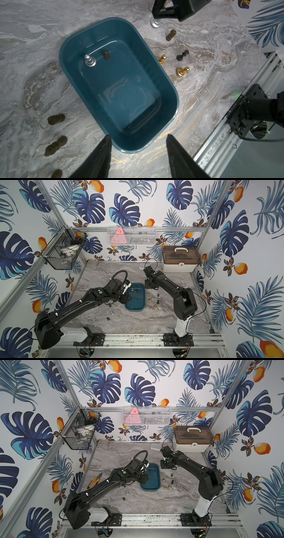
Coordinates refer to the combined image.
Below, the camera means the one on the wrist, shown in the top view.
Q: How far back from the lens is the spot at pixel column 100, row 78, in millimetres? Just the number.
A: 243
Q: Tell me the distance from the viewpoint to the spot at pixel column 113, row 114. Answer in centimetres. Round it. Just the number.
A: 24
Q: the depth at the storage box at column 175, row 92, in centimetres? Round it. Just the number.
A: 21
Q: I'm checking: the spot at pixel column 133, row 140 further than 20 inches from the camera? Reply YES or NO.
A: NO
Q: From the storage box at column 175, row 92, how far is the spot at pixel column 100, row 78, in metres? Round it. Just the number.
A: 0.18
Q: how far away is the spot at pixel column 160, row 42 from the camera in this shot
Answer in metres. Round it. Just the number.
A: 0.30
